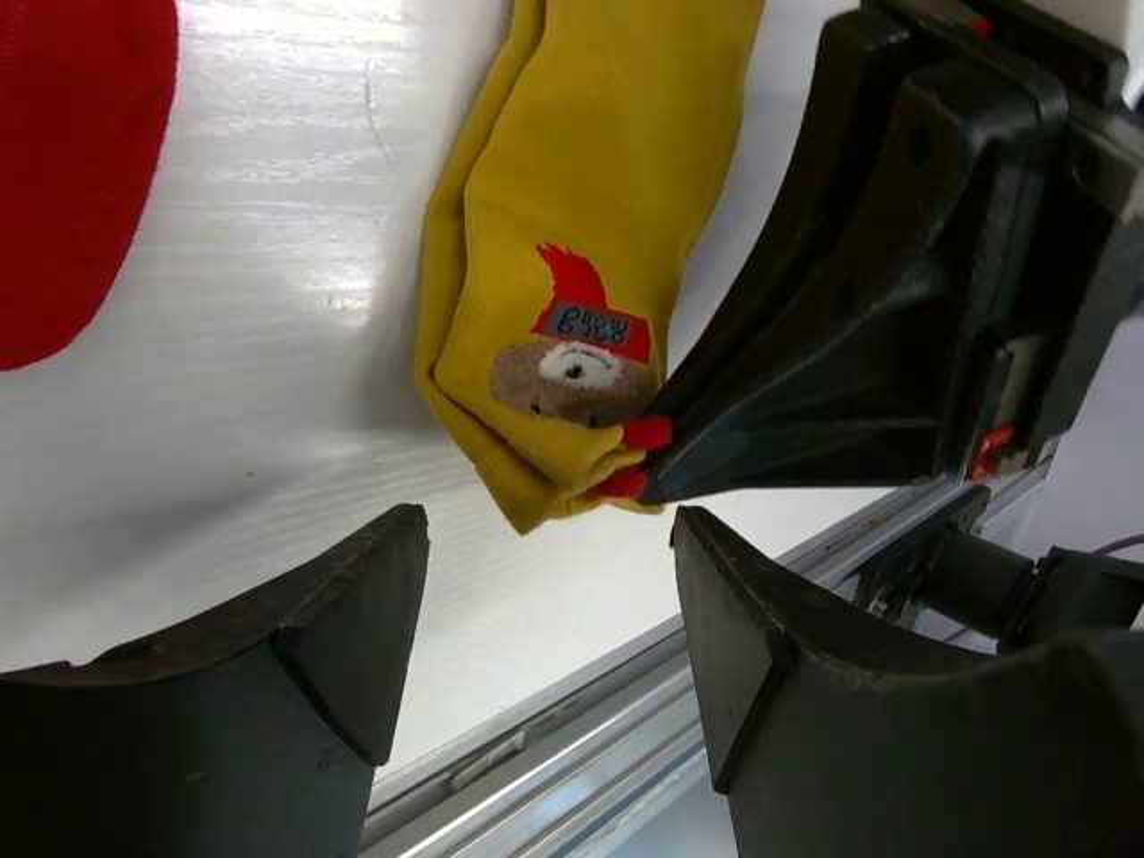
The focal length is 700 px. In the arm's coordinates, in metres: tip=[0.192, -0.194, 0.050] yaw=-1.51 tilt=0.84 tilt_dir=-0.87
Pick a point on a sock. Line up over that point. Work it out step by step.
Sock: at (594, 161)
Spot straight below the gripper: (476, 471)
Error right in the image ≈ 0.042 m
Error up in the image ≈ 0.069 m
Image right, in the arm's axes = (cos(yaw), sin(yaw)) = (cos(-1.51), sin(-1.51)) = (0.061, -0.998)
Image up, in the arm's axes = (-sin(yaw), cos(yaw)) = (0.998, 0.061)
Move = error right × image right + error up × image up = 0.042 × (0.061, -0.998) + 0.069 × (0.998, 0.061) = (0.071, -0.038) m
Goal = tip + move = (0.192, -0.194) + (0.071, -0.038) = (0.263, -0.232) m
Length of the move = √(0.071² + (-0.038)²) = 0.081 m
Already lined up (within 0.02 m)? 0.081 ≥ 0.02, so no
